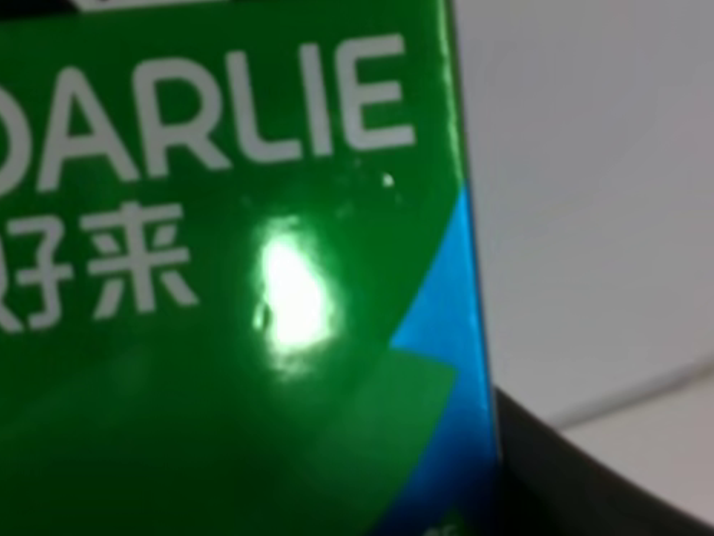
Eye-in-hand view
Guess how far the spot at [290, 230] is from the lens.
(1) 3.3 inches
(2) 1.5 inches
1
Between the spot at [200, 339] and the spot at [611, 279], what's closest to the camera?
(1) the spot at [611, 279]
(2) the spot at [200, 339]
2
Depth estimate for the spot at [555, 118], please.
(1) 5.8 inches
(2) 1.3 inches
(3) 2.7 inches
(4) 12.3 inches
4
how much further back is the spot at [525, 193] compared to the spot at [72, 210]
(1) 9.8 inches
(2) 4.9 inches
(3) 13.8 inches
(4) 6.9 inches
1
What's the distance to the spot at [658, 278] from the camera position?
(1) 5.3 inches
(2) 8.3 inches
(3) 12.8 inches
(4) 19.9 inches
3
